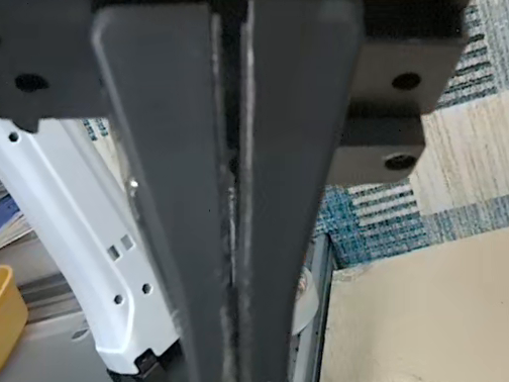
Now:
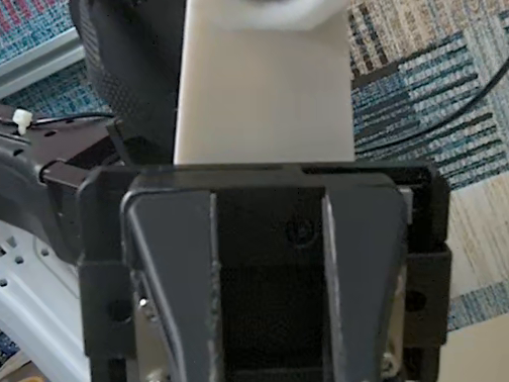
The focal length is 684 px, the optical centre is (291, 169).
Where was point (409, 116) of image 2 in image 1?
hidden
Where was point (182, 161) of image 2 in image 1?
moved
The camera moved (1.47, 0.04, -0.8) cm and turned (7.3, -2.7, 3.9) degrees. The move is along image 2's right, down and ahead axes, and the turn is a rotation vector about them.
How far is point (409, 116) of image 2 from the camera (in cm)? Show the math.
Match in image 1: hidden, so can't triangulate
Estimated depth ≈ 68.4 cm
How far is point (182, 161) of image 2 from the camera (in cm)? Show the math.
Match in image 1: it moved, so can't triangulate
Estimated depth ≈ 19.5 cm
